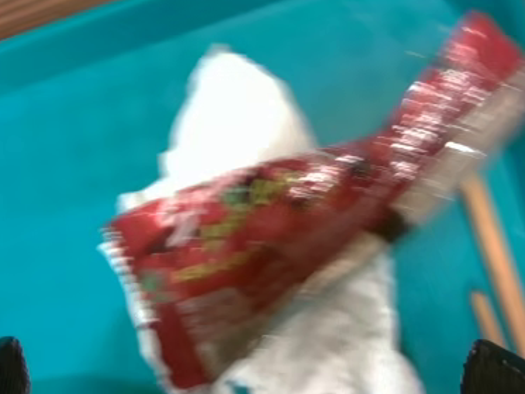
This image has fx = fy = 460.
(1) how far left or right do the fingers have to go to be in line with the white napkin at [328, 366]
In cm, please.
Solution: Probably 2.8 centimeters right.
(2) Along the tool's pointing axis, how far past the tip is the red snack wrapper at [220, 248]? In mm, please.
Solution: Roughly 46 millimeters ahead of the tips.
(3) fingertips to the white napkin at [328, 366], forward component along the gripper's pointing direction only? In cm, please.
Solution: Roughly 3.8 centimeters ahead of the tips.
